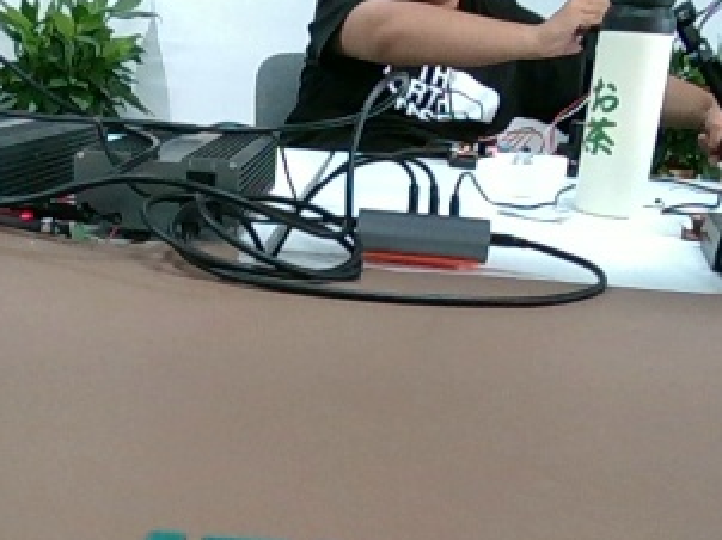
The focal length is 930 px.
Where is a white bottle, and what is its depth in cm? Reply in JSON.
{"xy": [629, 68], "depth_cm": 88.9}
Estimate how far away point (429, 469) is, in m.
0.337
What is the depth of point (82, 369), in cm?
40.8
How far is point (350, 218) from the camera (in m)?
0.649
